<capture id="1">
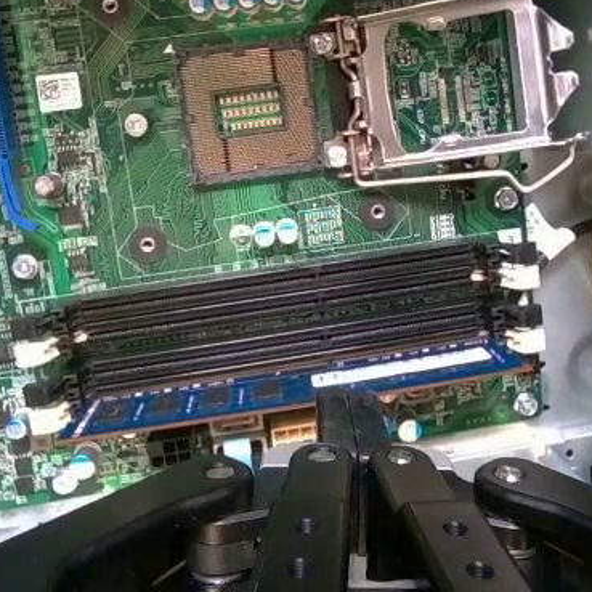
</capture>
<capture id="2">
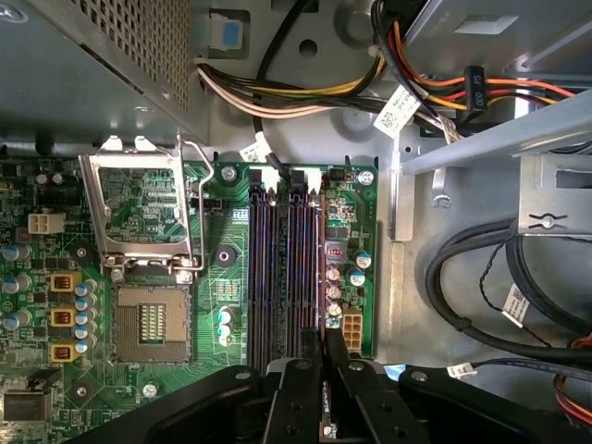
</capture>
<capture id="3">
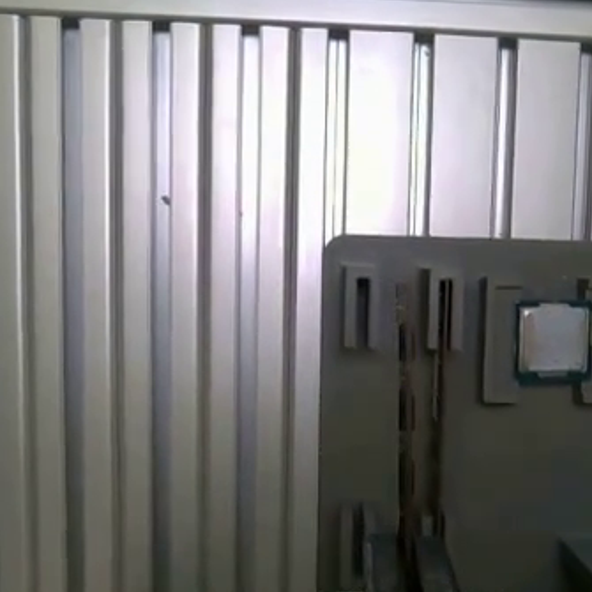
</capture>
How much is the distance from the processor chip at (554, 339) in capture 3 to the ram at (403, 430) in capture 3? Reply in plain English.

From the processor chip at (554, 339) in capture 3 to the ram at (403, 430) in capture 3 it is 79 mm.

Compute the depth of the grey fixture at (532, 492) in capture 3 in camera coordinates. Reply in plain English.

The depth of the grey fixture at (532, 492) in capture 3 is 328 mm.

